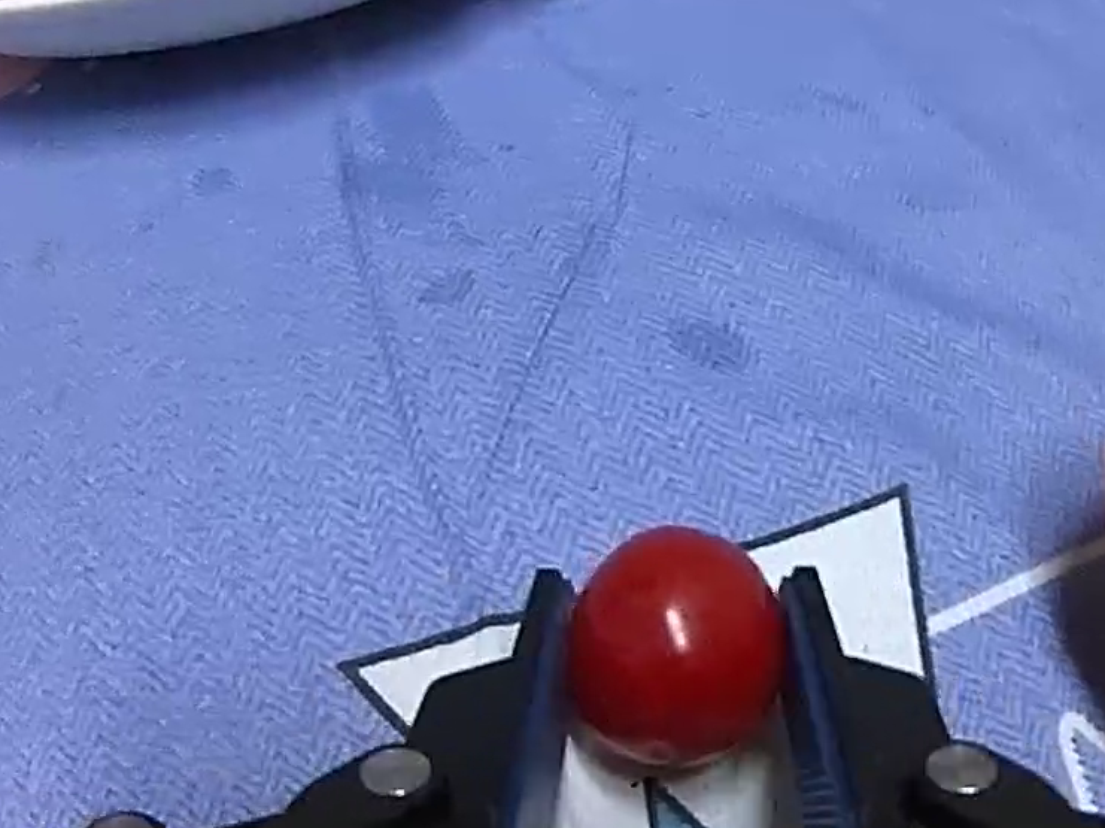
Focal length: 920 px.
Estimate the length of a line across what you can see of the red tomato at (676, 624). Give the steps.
Physical span ≈ 3.0 cm
Edges: (676, 527), (676, 766)
Span in pixels = 766 − 527 = 239 px
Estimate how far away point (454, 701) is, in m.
0.09
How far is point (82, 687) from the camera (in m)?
0.11
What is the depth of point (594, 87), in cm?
20.9
